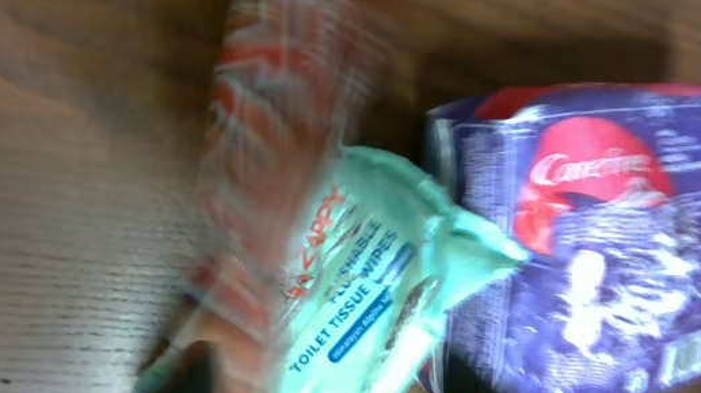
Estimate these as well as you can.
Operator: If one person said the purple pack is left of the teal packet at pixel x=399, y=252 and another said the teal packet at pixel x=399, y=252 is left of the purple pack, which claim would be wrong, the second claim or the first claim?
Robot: The first claim.
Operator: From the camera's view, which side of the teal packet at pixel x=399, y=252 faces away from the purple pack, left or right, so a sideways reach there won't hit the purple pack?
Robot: Left.
